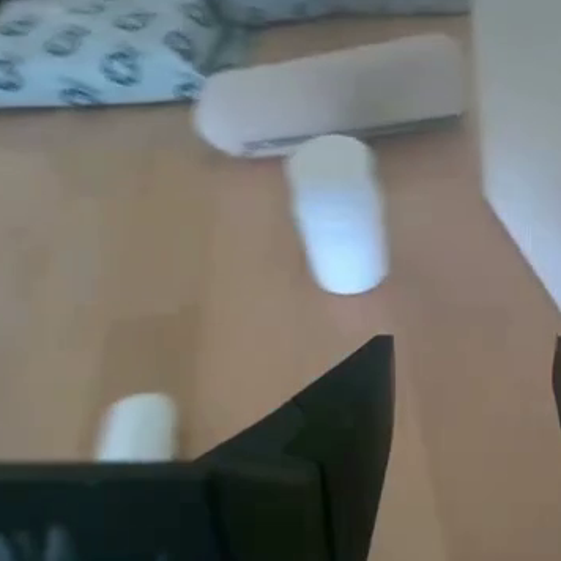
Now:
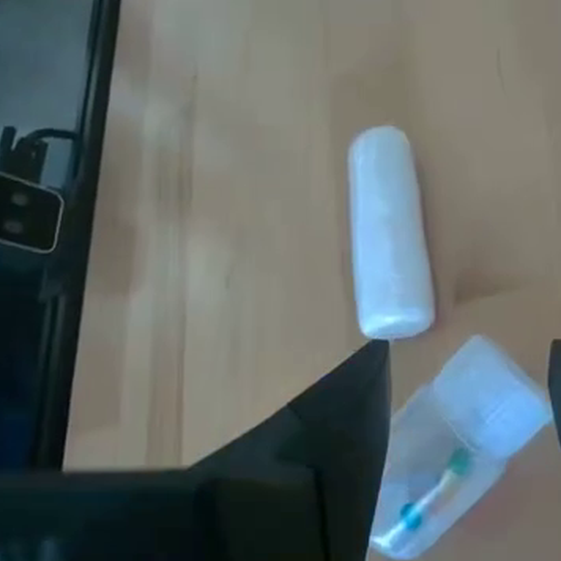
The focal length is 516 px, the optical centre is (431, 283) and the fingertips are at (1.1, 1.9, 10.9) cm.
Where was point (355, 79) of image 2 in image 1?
[137, 334]
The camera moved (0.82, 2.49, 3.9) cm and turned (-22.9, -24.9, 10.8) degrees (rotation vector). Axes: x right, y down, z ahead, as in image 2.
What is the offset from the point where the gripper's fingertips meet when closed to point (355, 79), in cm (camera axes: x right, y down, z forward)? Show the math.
In image 1: (137, 334)
Lens distortion: small
Corrected for the turn = (137, 334) rotated by (22.9, 24.9, -10.8) degrees = (380, 157)
Parallax in y = 157 - 79 = 78 px
Pixels from centre = 157 - 283 = -126 px
Depth = (focal length * move down - pixels from centre * move ahead) / parallax = (516 * 2.49 - (-126) * 3.9) / 78 = (1284.84 - (-491.4)) / 78 = 1776.24 / 78 = 22.8 cm
Right of the camera = (x - centre x) * depth / focal length = (355 - 431) * 22.8 / 516 = -3.4 cm
Down from the camera = (y - centre y) * depth / focal length = (79 - 283) * 22.8 / 516 = -9.0 cm
Offset = (right, down, depth) - fingertips = (-3.4, -9.0, 22.8) - (1.1, 1.9, 10.9) = (-4.5, -10.9, 11.9) cm
If I closed now, would that point be between the fingertips? no
